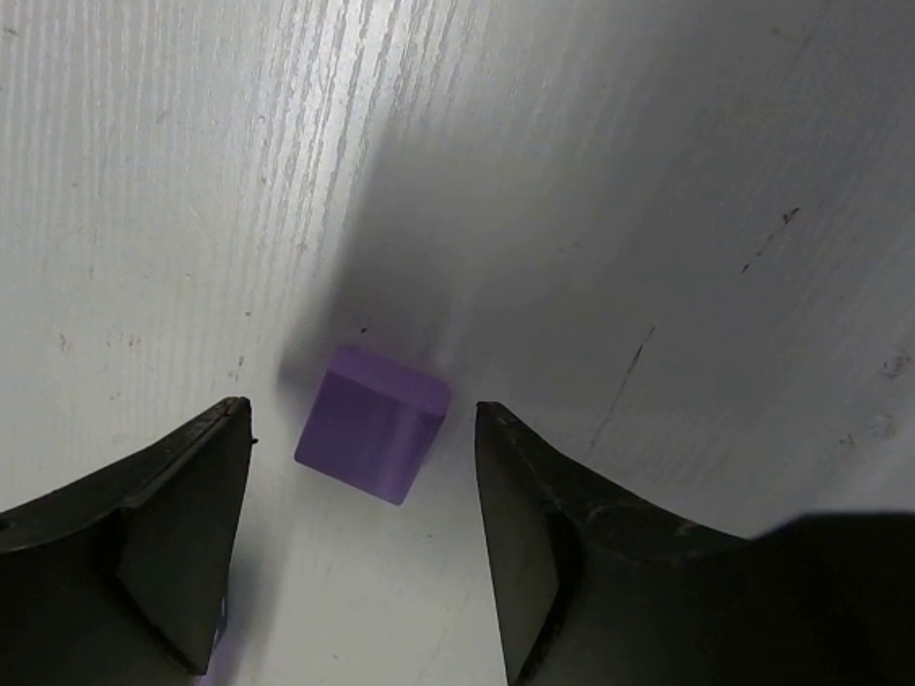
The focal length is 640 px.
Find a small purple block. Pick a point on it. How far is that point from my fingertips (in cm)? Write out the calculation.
Where the fingertips would meet: pixel (359, 414), depth ≈ 14.9 cm
Small purple block: pixel (371, 423), depth ≈ 14.8 cm
Ahead = object depth − fingertip depth = 14.8 − 14.9 = -0.1 cm
Right of the fingertips ≈ 0.3 cm
Down from the fingertips ≈ 0.2 cm
Total distance = √(ahead² + right² + down²) = √((-0.1)² + 0.3² + 0.2²) = 0.4 cm
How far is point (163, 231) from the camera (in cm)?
15.4
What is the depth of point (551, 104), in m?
0.125
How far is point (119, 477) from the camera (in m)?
0.095
